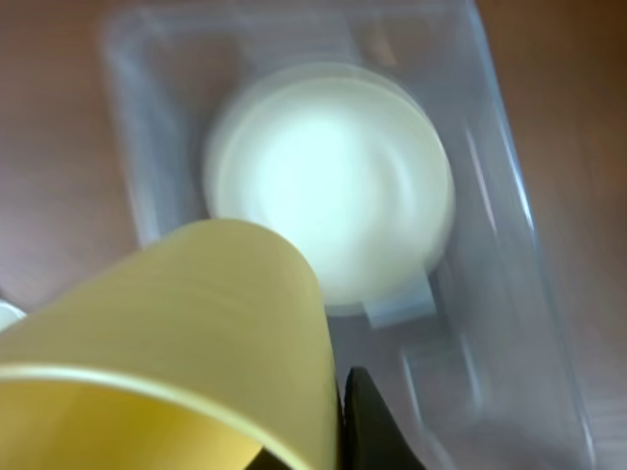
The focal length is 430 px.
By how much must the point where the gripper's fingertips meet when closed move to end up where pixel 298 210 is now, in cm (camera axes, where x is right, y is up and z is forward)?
(-1.9, 5.6, 29.5)

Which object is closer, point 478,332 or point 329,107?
point 329,107

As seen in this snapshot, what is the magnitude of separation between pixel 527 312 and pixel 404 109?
0.25 metres

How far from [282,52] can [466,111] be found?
0.700 feet

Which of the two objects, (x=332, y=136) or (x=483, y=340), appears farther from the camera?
(x=483, y=340)

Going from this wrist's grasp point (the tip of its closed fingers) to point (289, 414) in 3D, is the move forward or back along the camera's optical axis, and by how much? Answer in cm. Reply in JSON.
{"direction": "back", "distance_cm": 2.4}

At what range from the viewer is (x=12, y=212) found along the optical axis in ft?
1.31

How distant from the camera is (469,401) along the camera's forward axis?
1.375ft

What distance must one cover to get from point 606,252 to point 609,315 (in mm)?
71

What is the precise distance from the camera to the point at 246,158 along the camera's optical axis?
35.6cm

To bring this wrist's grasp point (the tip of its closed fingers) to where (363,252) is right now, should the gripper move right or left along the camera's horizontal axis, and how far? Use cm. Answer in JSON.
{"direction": "right", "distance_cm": 4.3}

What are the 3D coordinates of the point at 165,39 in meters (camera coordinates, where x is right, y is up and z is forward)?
(-0.150, 0.199, 0.441)

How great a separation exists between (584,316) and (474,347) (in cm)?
13.7

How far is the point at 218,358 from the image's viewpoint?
7.7cm

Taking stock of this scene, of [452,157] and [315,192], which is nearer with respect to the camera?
[315,192]

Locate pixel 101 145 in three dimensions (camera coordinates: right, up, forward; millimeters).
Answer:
(-202, 86, 418)

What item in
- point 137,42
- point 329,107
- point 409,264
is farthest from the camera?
point 137,42

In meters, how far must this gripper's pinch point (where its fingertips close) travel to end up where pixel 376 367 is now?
0.34

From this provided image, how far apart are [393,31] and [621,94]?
0.30 m

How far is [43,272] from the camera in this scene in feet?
1.30

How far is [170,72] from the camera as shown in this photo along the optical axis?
1.434 feet

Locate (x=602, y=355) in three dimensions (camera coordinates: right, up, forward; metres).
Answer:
(0.320, -0.134, 0.443)

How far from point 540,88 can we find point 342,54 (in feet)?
0.79

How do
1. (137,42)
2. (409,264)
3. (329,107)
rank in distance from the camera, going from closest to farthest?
(329,107) → (409,264) → (137,42)

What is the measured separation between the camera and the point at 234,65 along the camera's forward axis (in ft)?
1.46

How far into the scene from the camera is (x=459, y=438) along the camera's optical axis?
0.41 m

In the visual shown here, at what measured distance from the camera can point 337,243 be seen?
397 mm
